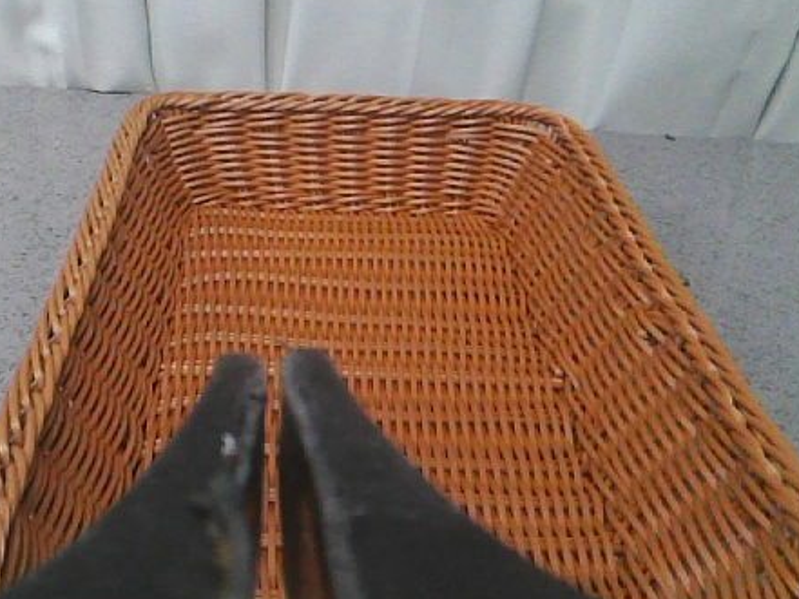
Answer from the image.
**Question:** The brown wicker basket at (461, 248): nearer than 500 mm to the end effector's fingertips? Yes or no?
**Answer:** yes

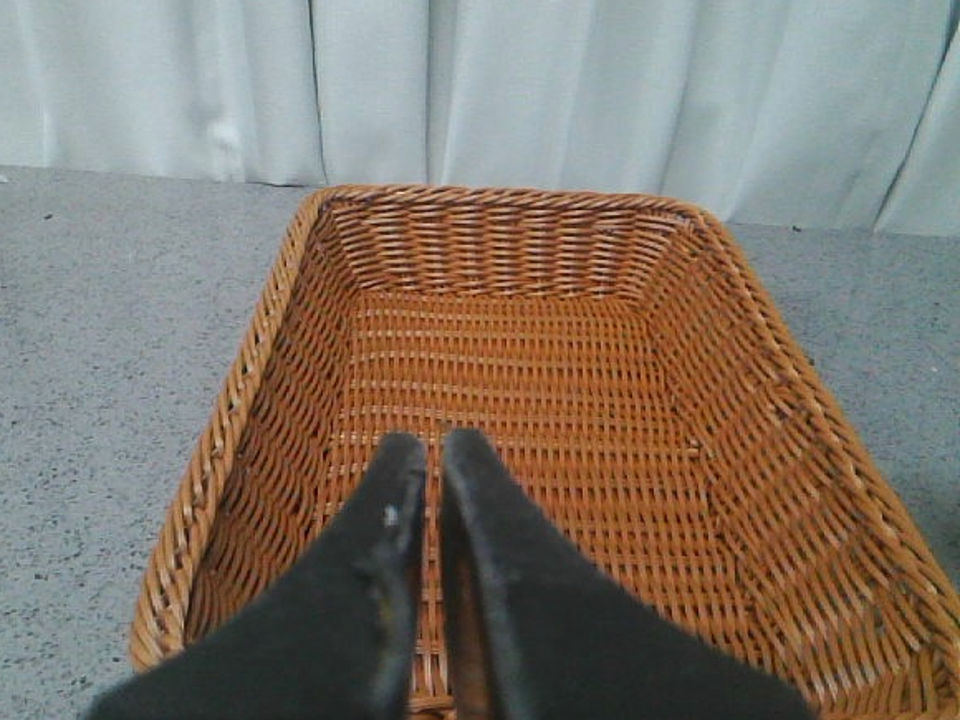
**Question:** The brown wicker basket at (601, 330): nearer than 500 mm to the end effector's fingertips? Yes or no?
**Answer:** yes

